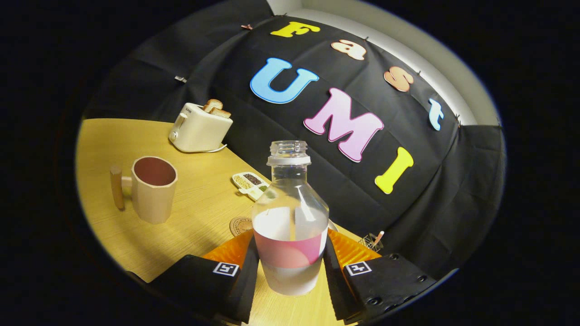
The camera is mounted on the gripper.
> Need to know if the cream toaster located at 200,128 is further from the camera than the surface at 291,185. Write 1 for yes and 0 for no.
1
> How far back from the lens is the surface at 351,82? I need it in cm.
61
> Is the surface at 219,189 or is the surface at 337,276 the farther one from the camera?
surface at 219,189
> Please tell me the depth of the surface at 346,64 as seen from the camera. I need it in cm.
59
